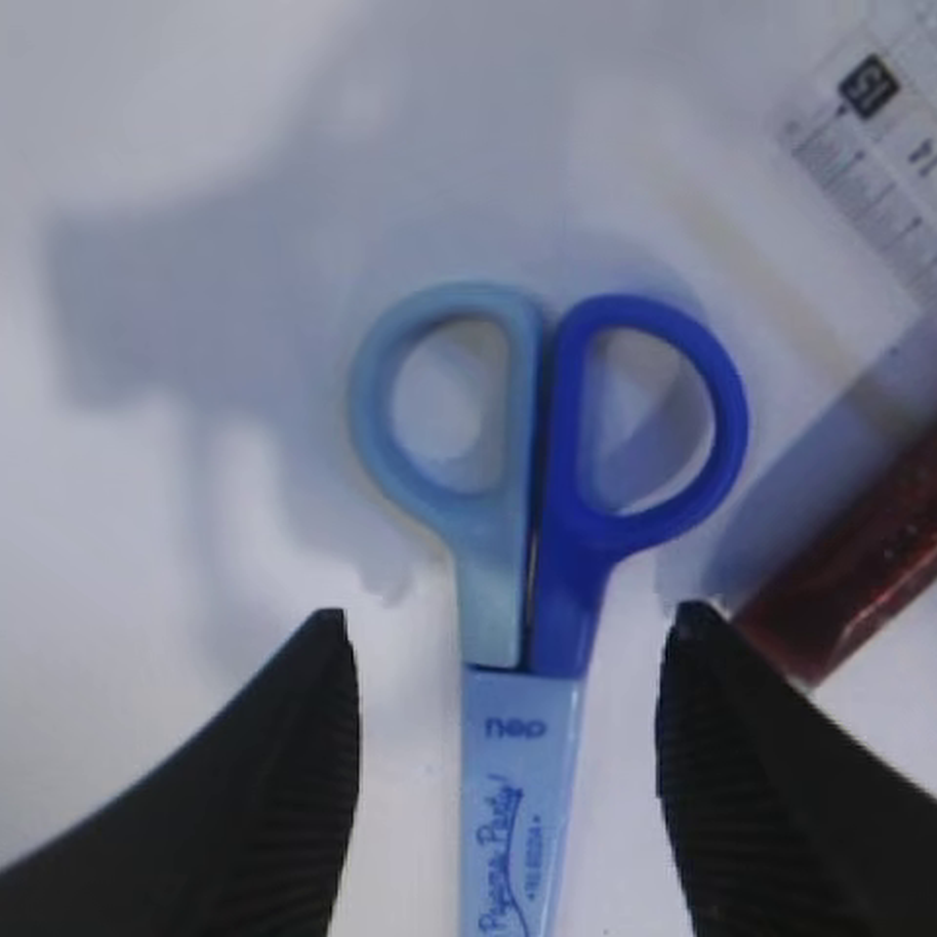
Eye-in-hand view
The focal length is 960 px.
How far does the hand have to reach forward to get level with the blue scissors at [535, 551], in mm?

15 mm

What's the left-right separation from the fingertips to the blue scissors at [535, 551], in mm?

right by 5 mm

